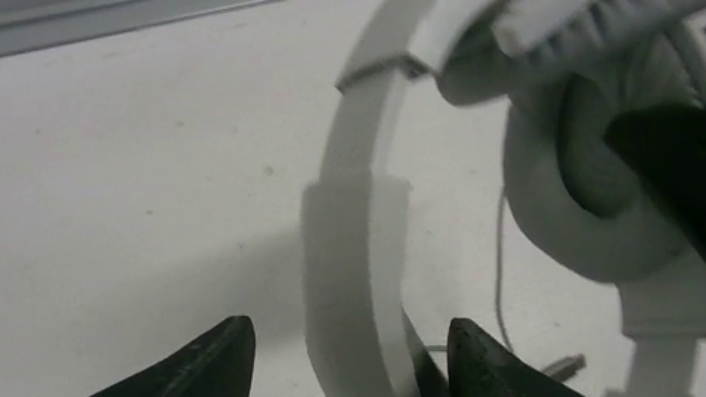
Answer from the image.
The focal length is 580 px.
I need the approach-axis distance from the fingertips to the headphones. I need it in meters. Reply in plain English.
Along the gripper's pointing direction, the headphones lies ahead of the fingertips by 0.051 m.
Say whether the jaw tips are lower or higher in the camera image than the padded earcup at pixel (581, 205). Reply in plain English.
In the camera image, the jaw tips appear lower than the padded earcup at pixel (581, 205).
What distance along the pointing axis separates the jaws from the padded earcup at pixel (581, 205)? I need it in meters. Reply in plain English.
Projected onto the approach axis, the distance from the fingertips to the padded earcup at pixel (581, 205) comes to 0.093 m.
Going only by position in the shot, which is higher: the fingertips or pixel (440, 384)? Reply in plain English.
In the shot, the fingertips appear higher than pixel (440, 384).
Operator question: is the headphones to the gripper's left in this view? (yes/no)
no
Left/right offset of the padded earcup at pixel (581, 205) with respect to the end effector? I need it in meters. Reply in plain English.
The side offset from the fingertips to the padded earcup at pixel (581, 205) works out to 0.096 m right.
